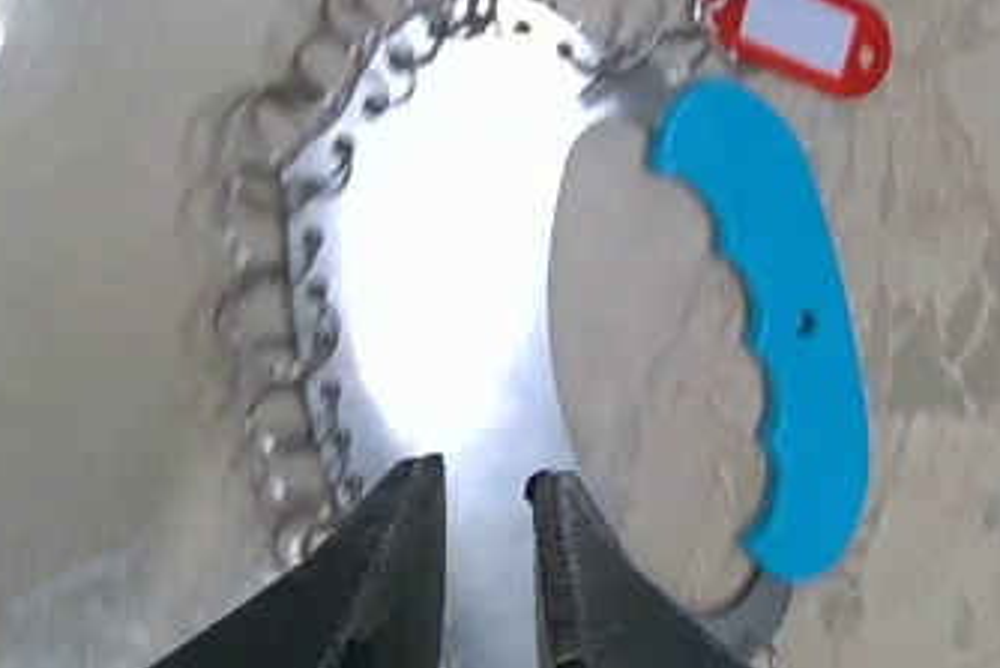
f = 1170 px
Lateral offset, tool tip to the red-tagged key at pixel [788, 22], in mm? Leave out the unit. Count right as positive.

+60

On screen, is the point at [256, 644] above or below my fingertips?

below

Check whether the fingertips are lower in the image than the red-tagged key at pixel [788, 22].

yes

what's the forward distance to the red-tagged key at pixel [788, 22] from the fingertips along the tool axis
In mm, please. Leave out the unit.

132

